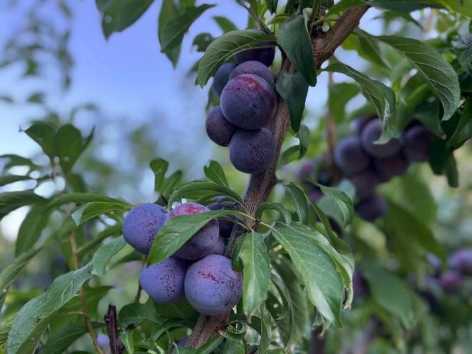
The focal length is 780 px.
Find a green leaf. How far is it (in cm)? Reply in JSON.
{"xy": [314, 268], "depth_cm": 54.5}
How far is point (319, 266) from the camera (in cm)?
54.5
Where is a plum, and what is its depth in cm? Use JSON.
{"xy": [213, 285], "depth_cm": 56.5}
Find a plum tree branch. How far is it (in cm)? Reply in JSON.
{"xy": [268, 176], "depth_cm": 64.5}
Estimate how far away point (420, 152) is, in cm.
91.1
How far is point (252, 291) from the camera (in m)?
0.53
